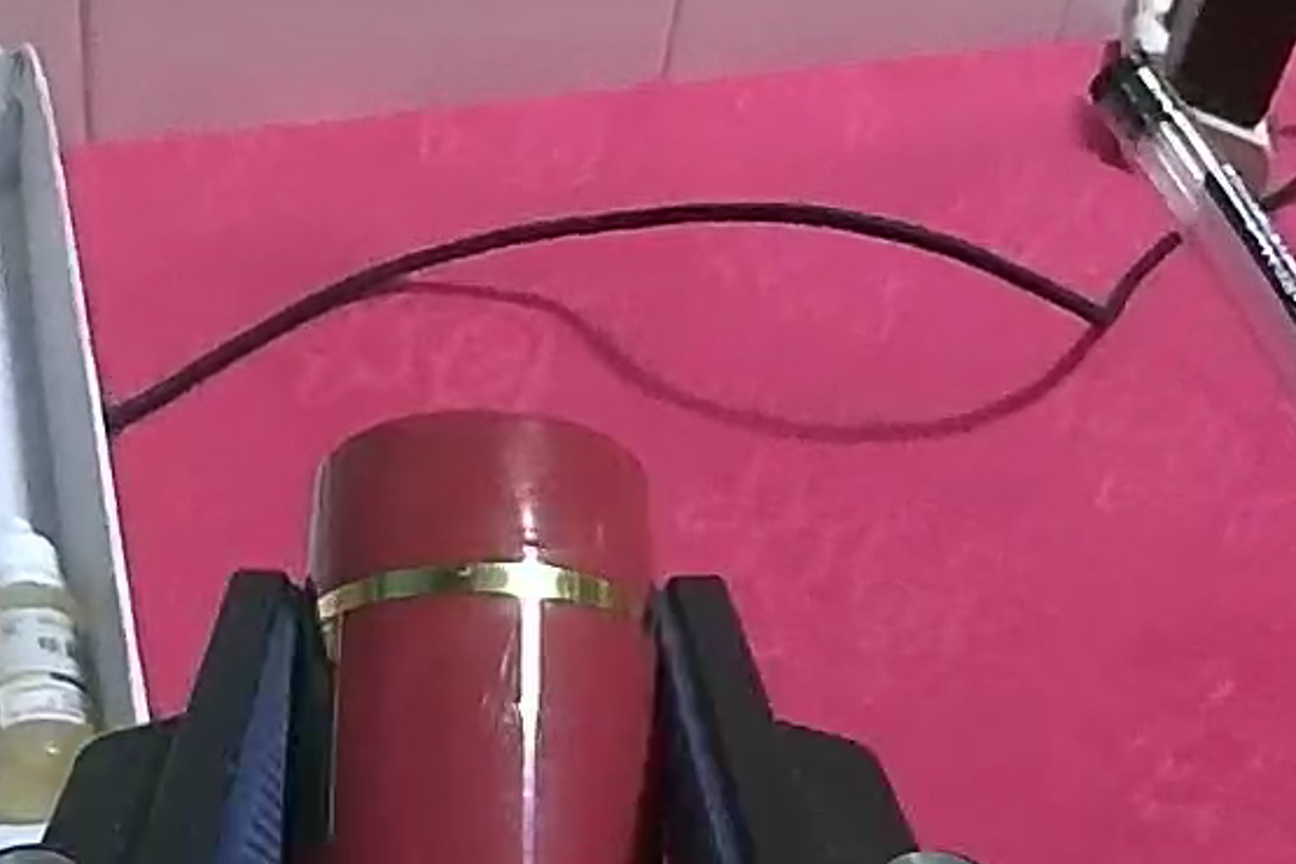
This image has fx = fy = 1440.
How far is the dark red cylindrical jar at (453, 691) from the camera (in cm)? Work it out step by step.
True size ~ 2.3 cm
Opposite edges: (335, 691), (650, 691)
Size in pixels = 650 - 335 = 315 px
Distance from the camera = focal length * true size / size in pixels = 1440 * 2.3 / 315 = 10.5 cm
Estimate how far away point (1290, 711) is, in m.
0.282
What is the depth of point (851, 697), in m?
0.281
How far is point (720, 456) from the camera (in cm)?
33.7
